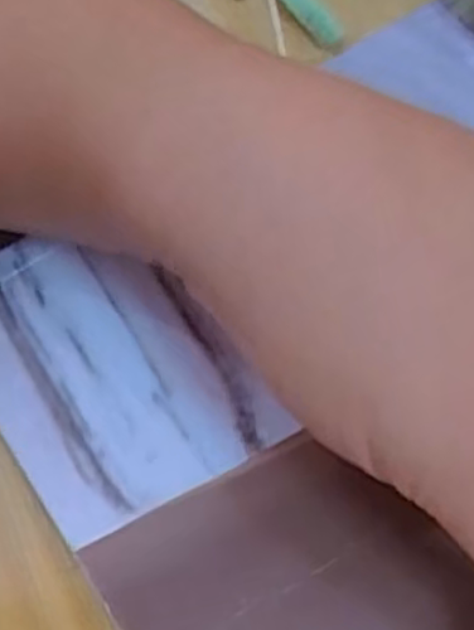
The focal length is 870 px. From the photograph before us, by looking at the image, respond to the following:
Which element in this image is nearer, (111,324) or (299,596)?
(299,596)

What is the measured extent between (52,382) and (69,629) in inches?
1.98

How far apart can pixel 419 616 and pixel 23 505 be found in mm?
83

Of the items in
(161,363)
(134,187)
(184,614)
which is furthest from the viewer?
(161,363)

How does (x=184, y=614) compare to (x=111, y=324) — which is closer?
(x=184, y=614)

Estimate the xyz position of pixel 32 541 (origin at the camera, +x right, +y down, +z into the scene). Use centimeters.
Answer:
(-4.3, 4.7, 18.1)

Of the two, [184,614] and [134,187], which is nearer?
[134,187]

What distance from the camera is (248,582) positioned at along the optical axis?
17.4 centimetres

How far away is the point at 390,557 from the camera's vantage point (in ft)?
0.574

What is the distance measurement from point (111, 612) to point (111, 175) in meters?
0.088

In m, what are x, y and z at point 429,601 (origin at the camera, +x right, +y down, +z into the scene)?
(0.037, 0.056, 0.173)

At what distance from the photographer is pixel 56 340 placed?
19.2 cm

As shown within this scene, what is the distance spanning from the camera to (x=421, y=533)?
0.176 m

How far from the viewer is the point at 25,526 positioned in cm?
18.2

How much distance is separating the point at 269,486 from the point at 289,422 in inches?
0.59

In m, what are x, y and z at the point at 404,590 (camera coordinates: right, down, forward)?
(0.033, 0.054, 0.173)

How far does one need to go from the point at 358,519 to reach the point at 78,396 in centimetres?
6.4

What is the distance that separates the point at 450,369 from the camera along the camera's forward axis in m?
0.126

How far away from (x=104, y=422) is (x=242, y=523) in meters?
0.036

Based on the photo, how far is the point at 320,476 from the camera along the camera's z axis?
7.10 inches

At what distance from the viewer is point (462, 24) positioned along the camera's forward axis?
0.230m

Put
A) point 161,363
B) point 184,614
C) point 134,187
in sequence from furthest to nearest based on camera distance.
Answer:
1. point 161,363
2. point 184,614
3. point 134,187

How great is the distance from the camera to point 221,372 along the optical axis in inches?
7.56
